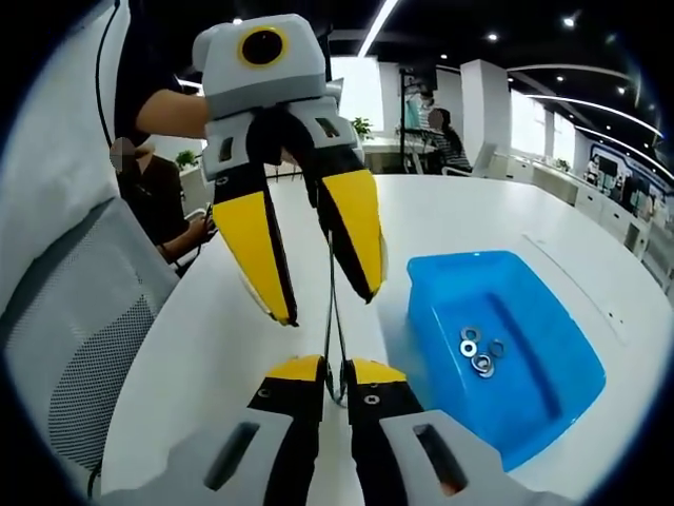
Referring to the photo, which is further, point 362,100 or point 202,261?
point 362,100

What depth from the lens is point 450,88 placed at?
312.9cm

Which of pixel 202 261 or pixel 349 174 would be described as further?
pixel 202 261

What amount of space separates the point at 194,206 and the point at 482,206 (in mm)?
3476

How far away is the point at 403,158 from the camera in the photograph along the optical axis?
177.4 cm

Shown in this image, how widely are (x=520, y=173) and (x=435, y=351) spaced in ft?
10.98

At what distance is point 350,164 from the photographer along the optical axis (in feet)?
0.29

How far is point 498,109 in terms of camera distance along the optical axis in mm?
2531

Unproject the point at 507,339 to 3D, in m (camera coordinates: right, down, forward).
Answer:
(0.150, 0.073, 0.146)

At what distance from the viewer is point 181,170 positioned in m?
2.64

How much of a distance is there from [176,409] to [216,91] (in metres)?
0.23

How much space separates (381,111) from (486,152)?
2.87 meters

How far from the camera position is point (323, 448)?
99 mm

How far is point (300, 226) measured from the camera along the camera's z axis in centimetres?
37.1

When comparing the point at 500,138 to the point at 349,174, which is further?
the point at 500,138

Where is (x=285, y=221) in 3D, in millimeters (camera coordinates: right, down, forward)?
(-95, -65, 392)

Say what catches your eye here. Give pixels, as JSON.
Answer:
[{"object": "thin metal tweezers", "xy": [334, 306]}, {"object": "mesh chair", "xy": [74, 359]}]

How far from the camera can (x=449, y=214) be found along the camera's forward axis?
1.272 feet
